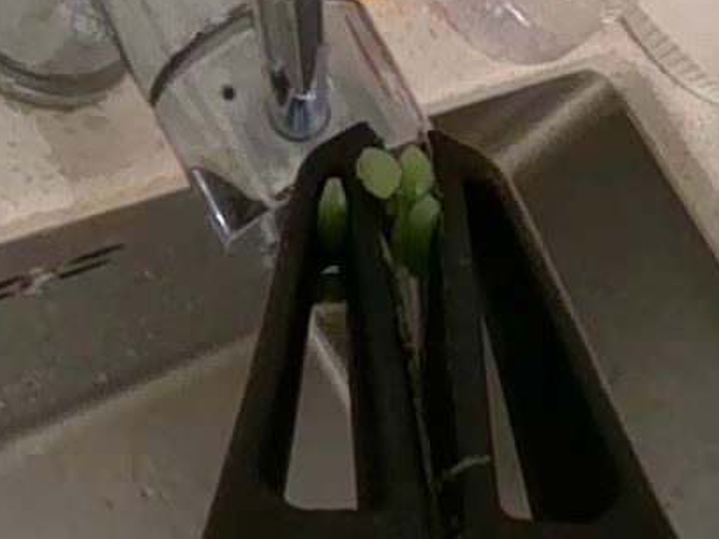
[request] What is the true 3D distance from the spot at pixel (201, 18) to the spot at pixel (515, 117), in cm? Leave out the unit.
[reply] 24.6
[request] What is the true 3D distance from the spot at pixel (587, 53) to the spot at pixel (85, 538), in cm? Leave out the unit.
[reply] 26.6
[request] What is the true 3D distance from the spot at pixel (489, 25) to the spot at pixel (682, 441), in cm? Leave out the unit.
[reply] 20.4
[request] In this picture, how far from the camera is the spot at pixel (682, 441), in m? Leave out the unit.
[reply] 0.465
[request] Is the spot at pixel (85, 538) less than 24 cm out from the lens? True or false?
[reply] False
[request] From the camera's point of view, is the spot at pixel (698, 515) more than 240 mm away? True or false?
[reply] True
